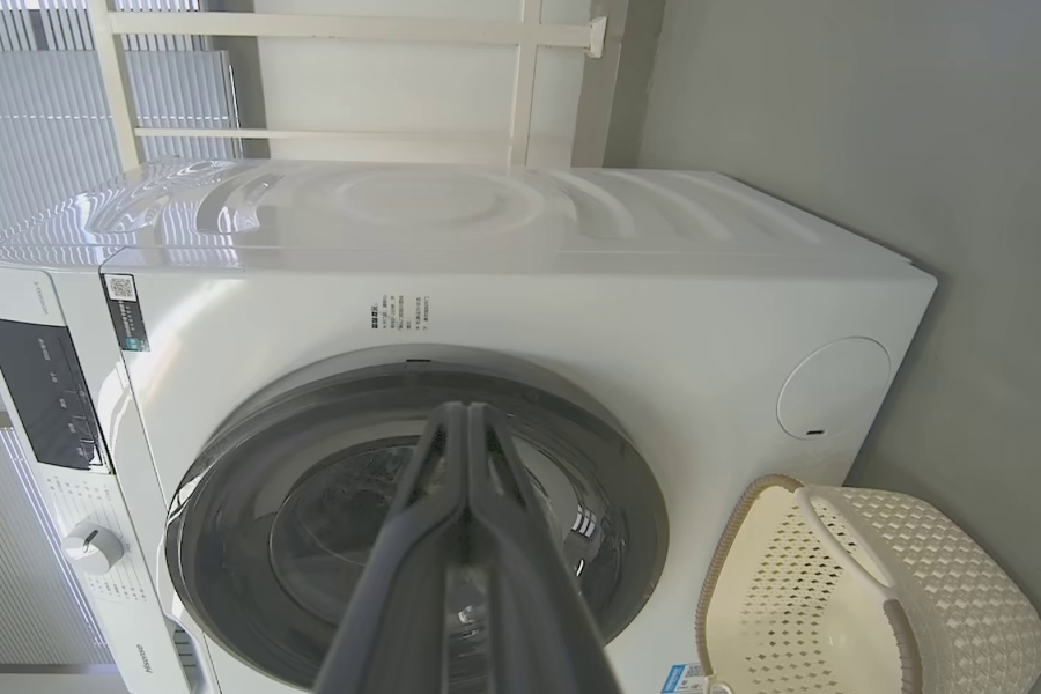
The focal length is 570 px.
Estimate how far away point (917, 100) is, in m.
0.469
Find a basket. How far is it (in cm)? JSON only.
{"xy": [855, 630], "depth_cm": 54.6}
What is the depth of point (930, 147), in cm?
45.9
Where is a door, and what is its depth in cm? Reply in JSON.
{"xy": [219, 526], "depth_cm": 47.8}
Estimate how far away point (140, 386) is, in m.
0.448
